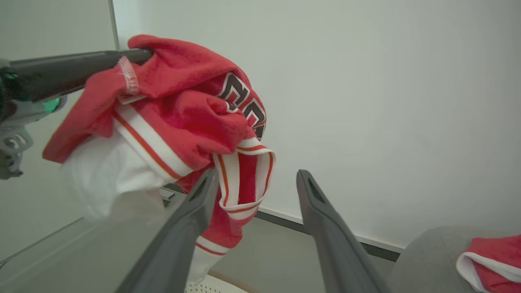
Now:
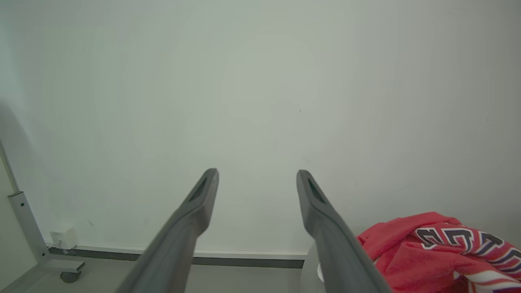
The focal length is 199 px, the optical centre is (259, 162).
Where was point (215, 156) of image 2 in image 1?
[313, 117]
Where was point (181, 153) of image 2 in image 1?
[278, 110]
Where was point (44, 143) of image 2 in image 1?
hidden
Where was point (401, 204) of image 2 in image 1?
out of view
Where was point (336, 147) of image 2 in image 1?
[472, 125]
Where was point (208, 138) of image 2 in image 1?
[310, 96]
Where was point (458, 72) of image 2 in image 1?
out of view
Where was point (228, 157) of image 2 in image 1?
[328, 120]
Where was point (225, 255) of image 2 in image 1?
[299, 220]
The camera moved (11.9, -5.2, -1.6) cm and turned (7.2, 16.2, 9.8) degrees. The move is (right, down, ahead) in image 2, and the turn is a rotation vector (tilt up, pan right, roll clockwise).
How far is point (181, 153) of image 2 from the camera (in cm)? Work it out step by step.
In image 1: (278, 110)
Lens distortion: small
Corrected for the turn = (278, 110) rotated by (-7.2, -16.2, -9.8) degrees = (215, 138)
Parallax in x = 215 - 181 = 34 px
Pixels from centre = 215 - 259 = -44 px
Depth = (focal length * move right - pixels from centre * move ahead) / parallax = (199 * 11.9 - (-44) * (-1.6)) / 34 = (2368.1 - 70.4) / 34 = 2297.7 / 34 = 67.6 cm
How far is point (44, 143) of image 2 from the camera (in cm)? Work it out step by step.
In image 1: hidden, so can't triangulate
Estimated depth ~ 74.0 cm
